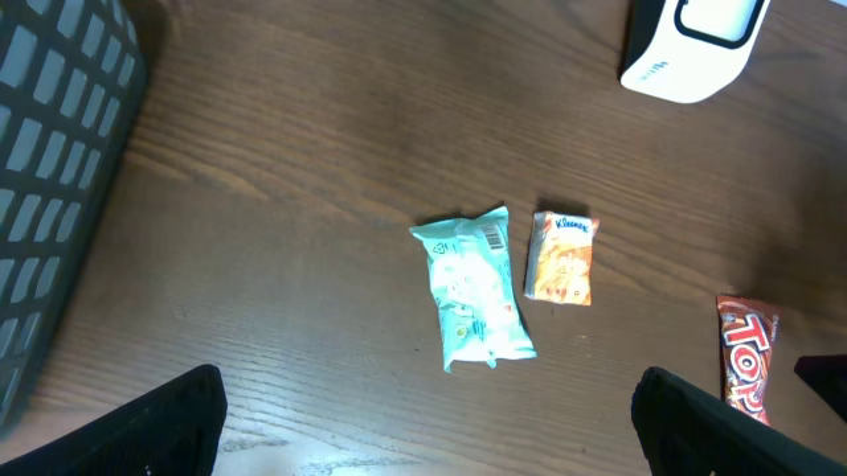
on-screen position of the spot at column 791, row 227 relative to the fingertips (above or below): above
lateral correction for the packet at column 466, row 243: right
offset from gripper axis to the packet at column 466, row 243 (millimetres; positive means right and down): 31, 78
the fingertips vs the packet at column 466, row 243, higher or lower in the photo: lower
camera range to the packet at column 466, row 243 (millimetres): 335
